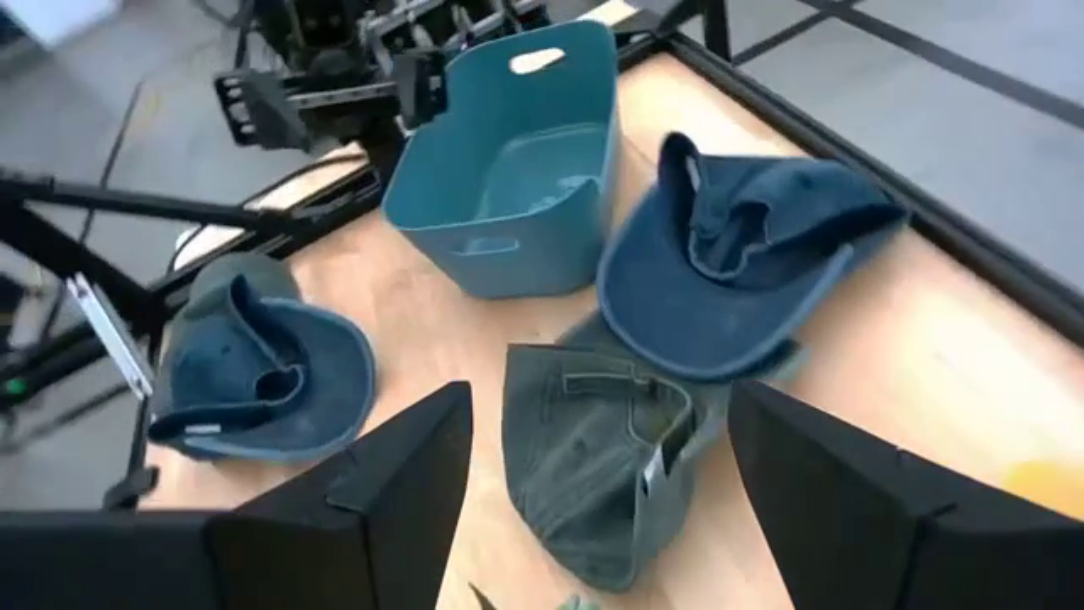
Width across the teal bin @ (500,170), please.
20.1 centimeters
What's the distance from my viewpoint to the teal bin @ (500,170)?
64.1 centimeters
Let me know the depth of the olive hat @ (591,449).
38.6 centimeters
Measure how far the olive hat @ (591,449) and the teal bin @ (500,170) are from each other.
37.5 centimeters
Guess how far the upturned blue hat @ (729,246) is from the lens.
45.4 centimeters
